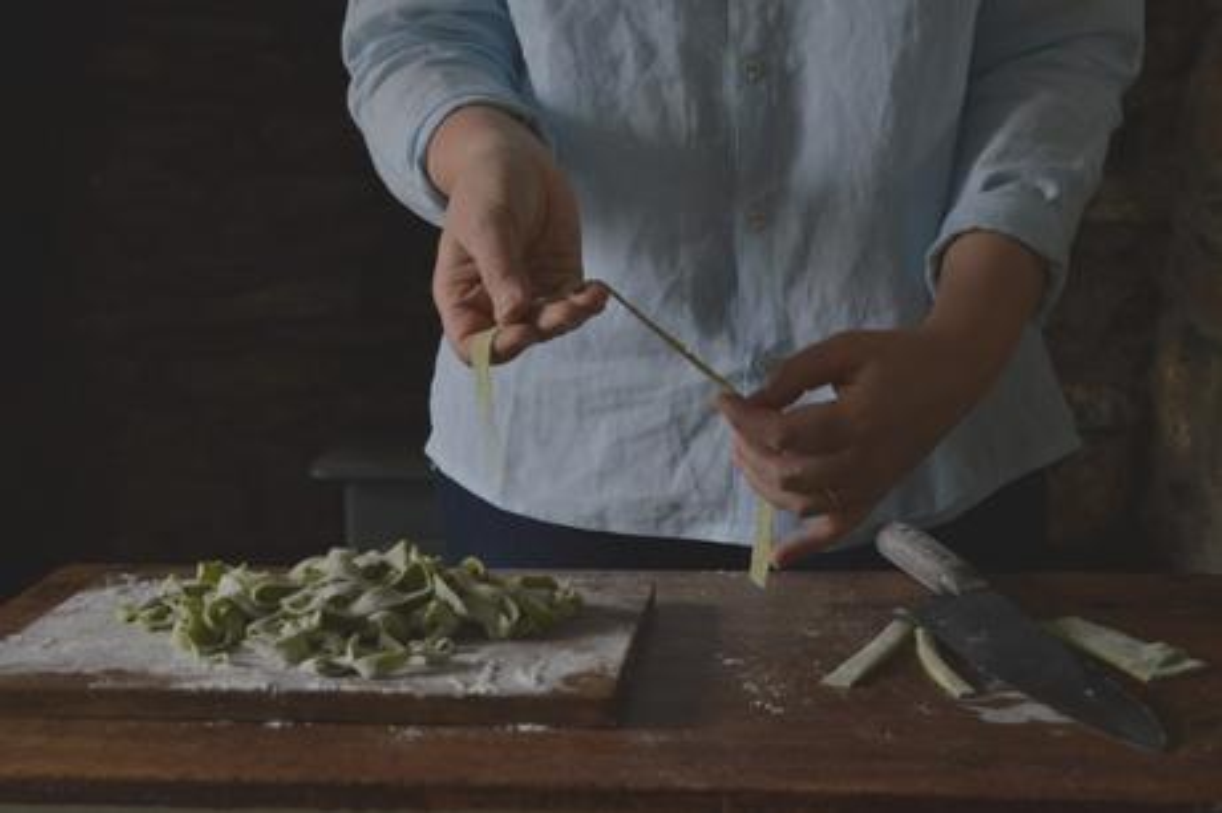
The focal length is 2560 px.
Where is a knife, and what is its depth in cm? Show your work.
Location: (1013, 641)
Opposite edges: (877, 538), (1162, 750)
Apparent size = sqrt((1162 - 877)^2 + (750 - 538)^2) = 355 px
Physical size ≈ 22.0 cm
Depth = focal length * physical size / apparent size = 2560 * 22.0 / 355 = 158.6 cm
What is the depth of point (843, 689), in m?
1.547
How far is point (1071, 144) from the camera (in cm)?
171.0
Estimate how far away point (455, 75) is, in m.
1.706
